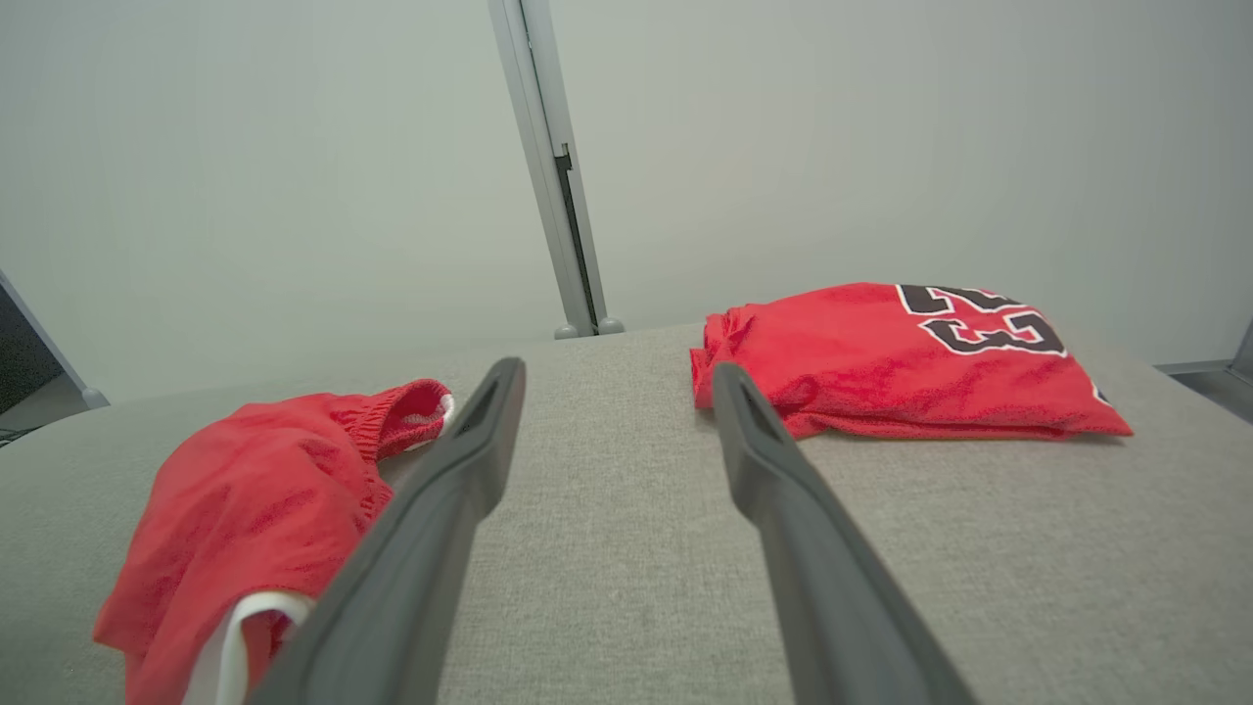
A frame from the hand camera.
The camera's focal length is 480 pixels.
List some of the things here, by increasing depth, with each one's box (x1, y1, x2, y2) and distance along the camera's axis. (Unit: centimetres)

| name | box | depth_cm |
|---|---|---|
| folded red jersey | [94, 380, 452, 704] | 17.4 |
| folded red jersey | [691, 283, 1132, 439] | 26.1 |

